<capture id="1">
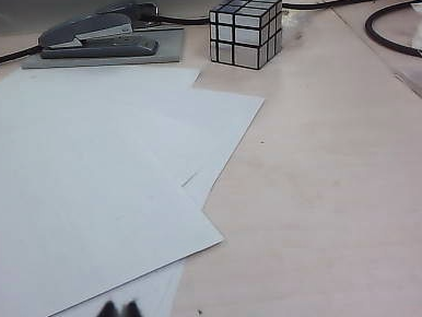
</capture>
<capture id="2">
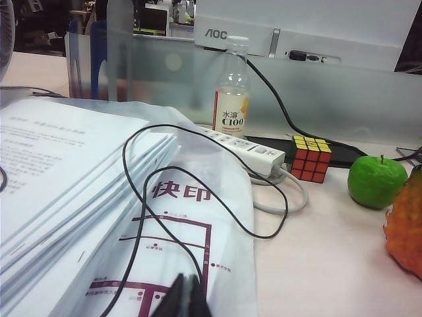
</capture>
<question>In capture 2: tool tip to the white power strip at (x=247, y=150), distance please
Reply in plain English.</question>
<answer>I estimate 40.1 centimeters.</answer>
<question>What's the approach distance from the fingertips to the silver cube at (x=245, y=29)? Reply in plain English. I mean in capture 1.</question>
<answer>I'd say 40.9 centimeters.</answer>
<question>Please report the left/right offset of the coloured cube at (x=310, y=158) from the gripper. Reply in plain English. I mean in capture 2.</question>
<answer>That's 15.9 centimeters right.</answer>
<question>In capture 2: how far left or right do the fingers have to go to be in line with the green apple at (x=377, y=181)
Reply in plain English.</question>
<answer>Should be 23.3 centimeters right.</answer>
